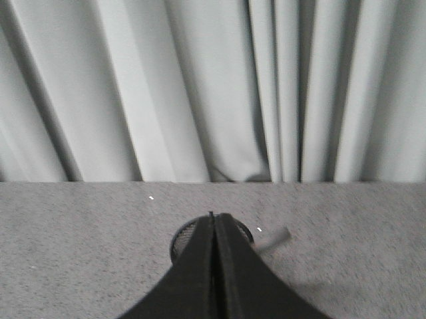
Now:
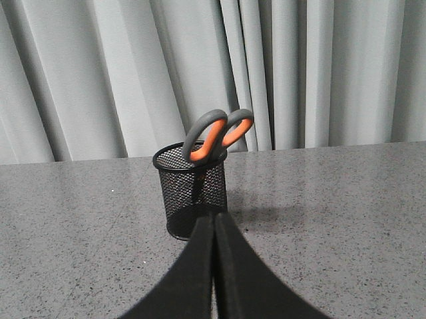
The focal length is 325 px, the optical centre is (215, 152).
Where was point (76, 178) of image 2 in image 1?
[88, 213]
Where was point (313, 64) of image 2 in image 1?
[355, 100]
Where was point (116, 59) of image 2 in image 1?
[128, 84]
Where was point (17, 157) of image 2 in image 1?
[27, 175]
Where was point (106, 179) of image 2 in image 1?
[120, 219]
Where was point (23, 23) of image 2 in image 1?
[21, 37]
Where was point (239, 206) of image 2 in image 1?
hidden
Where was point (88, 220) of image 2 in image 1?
[103, 287]
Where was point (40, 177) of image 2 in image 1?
[51, 207]
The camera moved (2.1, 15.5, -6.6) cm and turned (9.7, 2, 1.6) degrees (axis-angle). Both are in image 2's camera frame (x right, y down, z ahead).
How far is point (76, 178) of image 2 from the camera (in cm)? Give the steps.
In image 1: (88, 213)
Lens distortion: small
Corrected for the turn = (88, 213) rotated by (-9.7, -2, -1.6) degrees = (71, 278)
Shift in y = 278 - 178 = 100 px
Pixels from centre = 278 - 152 = 126 px
Depth = (focal length · move down - pixels from centre · move ahead) / shift = (325 · 15.5 - 126 · (-6.6)) / 100 = (5037.5 - (-831.6)) / 100 = 5869.1 / 100 = 58.7 cm
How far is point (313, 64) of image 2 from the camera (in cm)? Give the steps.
In image 1: (355, 100)
Lens distortion: small
Corrected for the turn = (355, 100) rotated by (-9.7, -2, -1.6) degrees = (339, 152)
Shift in y = 152 - 64 = 88 px
Pixels from centre = 152 - 152 = 0 px
Depth = (focal length · move down - pixels from centre · move ahead) / shift = (325 · 15.5 - 0 · (-6.6)) / 88 = (5037.5 - 0) / 88 = 5037.5 / 88 = 57.2 cm
